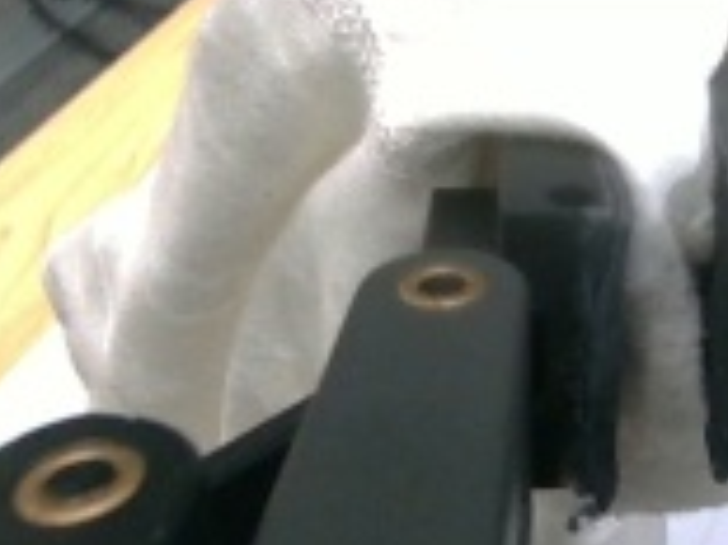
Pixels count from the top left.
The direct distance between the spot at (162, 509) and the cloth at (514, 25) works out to 5.6 centimetres.
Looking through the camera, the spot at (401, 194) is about 10.2 centimetres away.
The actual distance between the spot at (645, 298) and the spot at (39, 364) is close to 42.0 centimetres.
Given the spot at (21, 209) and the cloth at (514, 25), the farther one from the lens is the spot at (21, 209).
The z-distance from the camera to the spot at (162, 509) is 6.4 centimetres.
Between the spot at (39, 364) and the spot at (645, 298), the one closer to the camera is the spot at (645, 298).
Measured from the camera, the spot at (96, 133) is 58.0 centimetres away.
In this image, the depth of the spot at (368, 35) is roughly 10.3 centimetres.
